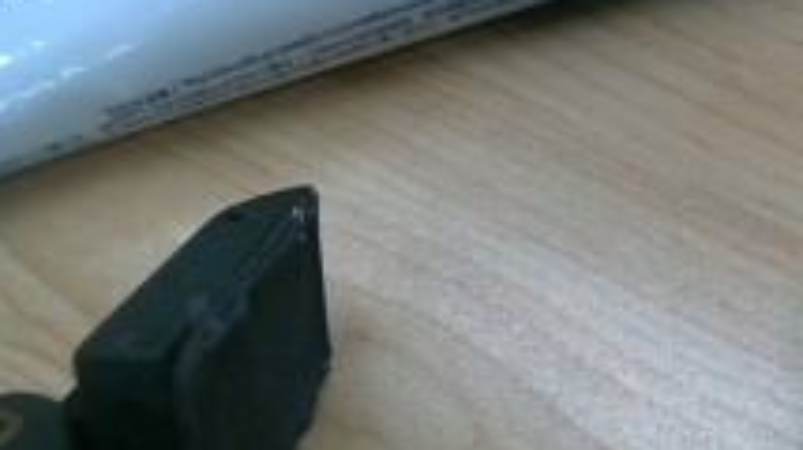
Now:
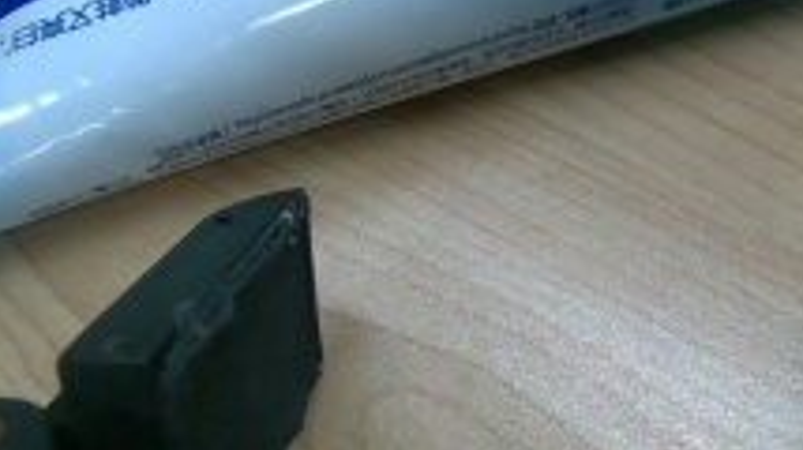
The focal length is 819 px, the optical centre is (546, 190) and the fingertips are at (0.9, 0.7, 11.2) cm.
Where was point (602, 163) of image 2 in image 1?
[543, 121]
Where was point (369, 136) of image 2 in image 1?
[317, 99]
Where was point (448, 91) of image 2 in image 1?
[393, 54]
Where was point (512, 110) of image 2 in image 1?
[455, 72]
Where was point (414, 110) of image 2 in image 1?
[360, 73]
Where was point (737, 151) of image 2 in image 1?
[672, 107]
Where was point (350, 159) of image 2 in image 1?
[299, 121]
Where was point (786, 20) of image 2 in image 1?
out of view
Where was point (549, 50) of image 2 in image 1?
[489, 12]
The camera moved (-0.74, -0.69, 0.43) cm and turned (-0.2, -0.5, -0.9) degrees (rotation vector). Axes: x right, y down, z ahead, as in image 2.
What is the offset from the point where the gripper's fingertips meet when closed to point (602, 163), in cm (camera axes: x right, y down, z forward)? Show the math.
In image 1: (543, 121)
Lens distortion: small
With the camera's turn undone = (543, 121) rotated by (0.2, 0.5, 0.9) degrees = (551, 118)
Parallax in x = 551 - 602 = -51 px
Pixels from centre = 551 - 546 = 5 px
Depth = (focal length * move right - pixels from centre * move ahead) / parallax = (819 * (-0.74) - 5 * 0.43) / (-51) = (-606.06 - 2.15) / (-51) = -608.21 / (-51) = 11.9 cm
Right of the camera = (x - centre x) * depth / focal length = (602 - 546) * 11.9 / 819 = 0.8 cm
Down from the camera = (y - centre y) * depth / focal length = (163 - 190) * 11.9 / 819 = -0.4 cm
From the fingertips = (right, down, depth) - fingertips = (0.8, -0.4, 11.9) - (0.9, 0.7, 11.2) = (-0.1, -1.1, 0.7) cm
Between the fingers? maybe
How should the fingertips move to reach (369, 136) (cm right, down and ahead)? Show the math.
In image 1: (317, 99)
Lens distortion: small
With the camera's turn undone = (317, 99) rotated by (0.2, 0.5, 0.9) degrees = (326, 93)
Parallax in x = 326 - 369 = -43 px
Pixels from centre = 326 - 546 = -220 px
Depth = (focal length * move right - pixels from centre * move ahead) / parallax = (819 * (-0.74) - (-220) * 0.43) / (-43) = (-606.06 - (-94.6)) / (-43) = -511.46 / (-43) = 11.9 cm
Right of the camera = (x - centre x) * depth / focal length = (369 - 546) * 11.9 / 819 = -2.6 cm
Down from the camera = (y - centre y) * depth / focal length = (136 - 190) * 11.9 / 819 = -0.8 cm
From the fingertips = (right, down, depth) - fingertips = (-2.6, -0.8, 11.9) - (0.9, 0.7, 11.2) = (-3.5, -1.5, 0.7) cm
Between the fingers? maybe
